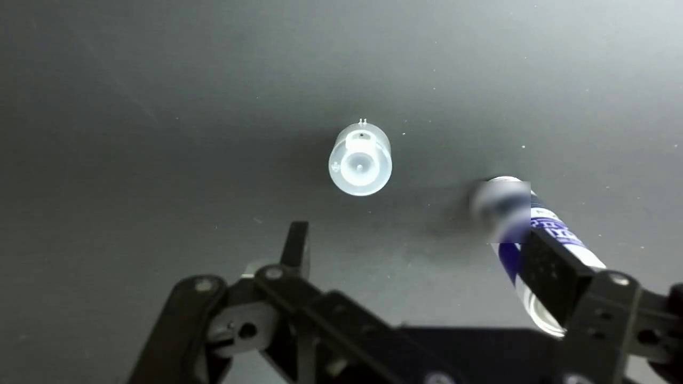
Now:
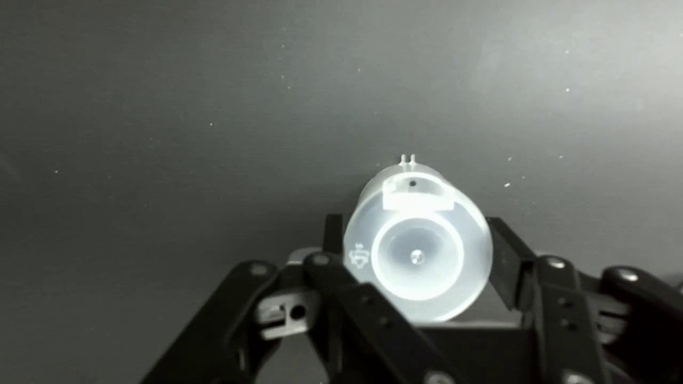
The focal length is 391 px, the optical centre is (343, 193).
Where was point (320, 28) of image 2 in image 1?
[314, 49]
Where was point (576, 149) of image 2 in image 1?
[439, 116]
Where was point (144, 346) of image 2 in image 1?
[225, 205]
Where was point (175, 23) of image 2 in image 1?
[239, 43]
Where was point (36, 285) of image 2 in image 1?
[168, 174]
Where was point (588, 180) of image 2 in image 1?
[444, 131]
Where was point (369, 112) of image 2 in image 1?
[338, 94]
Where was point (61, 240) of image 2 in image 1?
[181, 152]
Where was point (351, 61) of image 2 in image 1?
[330, 67]
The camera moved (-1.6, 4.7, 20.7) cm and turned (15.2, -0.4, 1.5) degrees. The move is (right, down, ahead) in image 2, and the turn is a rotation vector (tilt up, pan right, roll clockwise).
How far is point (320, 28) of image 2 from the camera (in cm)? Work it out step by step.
In image 1: (314, 49)
Lens distortion: small
With the camera's turn undone = (314, 49) rotated by (-15.2, 0.4, -1.5) degrees = (316, 159)
Disparity in y = 159 - 28 = 131 px
Pixels from centre = 159 - 193 = -34 px
Depth = (focal length · move down - pixels from centre · move ahead) / disparity = (391 · 4.7 - (-34) · 20.7) / 131 = (1837.7 - (-703.8)) / 131 = 2541.5 / 131 = 19.4 cm
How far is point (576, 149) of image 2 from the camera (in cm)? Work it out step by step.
In image 1: (439, 116)
Lens distortion: small
With the camera's turn undone = (439, 116) rotated by (-15.2, 0.4, -1.5) degrees = (440, 218)
Disparity in x = 440 - 576 = -136 px
Pixels from centre = 440 - 343 = 97 px
Depth = (focal length · move right - pixels from centre · move ahead) / disparity = (391 · (-1.6) - 97 · 20.7) / (-136) = (-625.6 - 2007.9) / (-136) = -2633.5 / (-136) = 19.4 cm
